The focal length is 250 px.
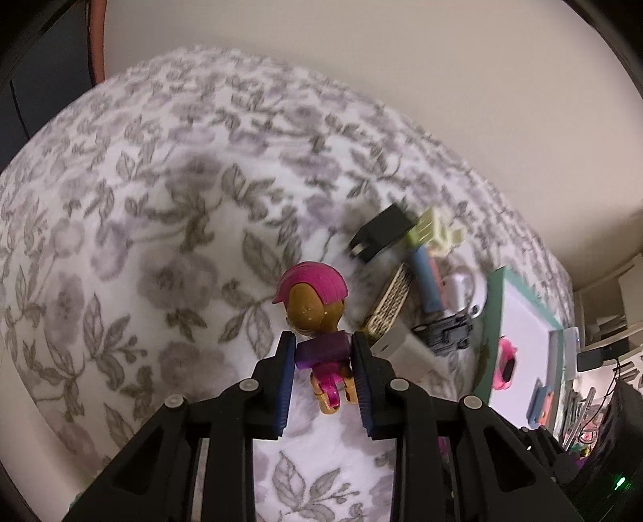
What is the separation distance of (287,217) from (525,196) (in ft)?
1.703

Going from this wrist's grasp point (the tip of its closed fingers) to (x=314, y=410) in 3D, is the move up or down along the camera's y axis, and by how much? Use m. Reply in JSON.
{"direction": "down", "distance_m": 0.068}

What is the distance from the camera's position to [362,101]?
1.237 feet

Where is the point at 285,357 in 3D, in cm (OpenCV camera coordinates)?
(-1.4, 3.4, 9.8)

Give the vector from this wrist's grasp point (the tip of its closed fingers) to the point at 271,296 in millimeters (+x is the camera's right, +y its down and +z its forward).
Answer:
(-39, -18, 65)

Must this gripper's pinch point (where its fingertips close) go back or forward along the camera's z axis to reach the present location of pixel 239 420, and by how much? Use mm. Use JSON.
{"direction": "back", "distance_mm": 69}

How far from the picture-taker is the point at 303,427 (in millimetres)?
162

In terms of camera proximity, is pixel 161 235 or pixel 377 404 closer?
pixel 377 404

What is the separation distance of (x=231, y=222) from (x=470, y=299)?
23.8cm

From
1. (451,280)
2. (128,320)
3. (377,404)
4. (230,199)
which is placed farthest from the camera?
(451,280)

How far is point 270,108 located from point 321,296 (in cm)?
32.2

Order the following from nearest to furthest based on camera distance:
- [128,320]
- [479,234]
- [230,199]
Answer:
1. [128,320]
2. [230,199]
3. [479,234]

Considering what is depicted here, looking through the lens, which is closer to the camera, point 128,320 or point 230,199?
point 128,320

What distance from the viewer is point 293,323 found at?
0.116 metres

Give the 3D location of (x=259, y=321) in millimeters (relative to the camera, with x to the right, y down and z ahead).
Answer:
(-47, 35, 185)

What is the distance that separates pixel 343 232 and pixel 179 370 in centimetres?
19.1

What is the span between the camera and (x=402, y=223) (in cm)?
21.6

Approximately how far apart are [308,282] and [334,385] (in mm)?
52

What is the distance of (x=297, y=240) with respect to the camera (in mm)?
222

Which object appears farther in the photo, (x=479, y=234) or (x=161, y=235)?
(x=479, y=234)

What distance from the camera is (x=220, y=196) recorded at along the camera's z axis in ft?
0.712

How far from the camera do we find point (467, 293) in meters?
0.241

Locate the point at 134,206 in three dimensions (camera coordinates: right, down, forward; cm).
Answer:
(-18.4, -6.9, 18.7)

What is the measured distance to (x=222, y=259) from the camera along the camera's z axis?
0.195 m

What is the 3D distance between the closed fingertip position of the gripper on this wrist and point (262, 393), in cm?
5.7

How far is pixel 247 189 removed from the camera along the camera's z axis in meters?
0.229

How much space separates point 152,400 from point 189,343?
0.186 feet
